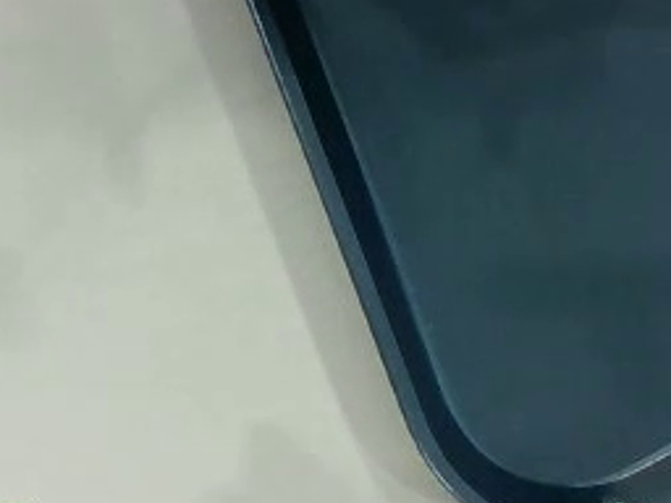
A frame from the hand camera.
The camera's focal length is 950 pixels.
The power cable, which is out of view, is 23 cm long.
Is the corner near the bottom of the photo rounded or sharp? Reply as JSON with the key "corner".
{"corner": "rounded"}
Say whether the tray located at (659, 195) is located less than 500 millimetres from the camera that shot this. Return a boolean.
True
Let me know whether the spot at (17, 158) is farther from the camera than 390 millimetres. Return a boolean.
False
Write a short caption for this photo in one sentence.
A dark, shiny object with a rounded corner rests on a pale surface.
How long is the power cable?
23 cm
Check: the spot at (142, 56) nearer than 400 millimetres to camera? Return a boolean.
True
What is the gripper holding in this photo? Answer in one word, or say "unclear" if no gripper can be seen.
Unclear
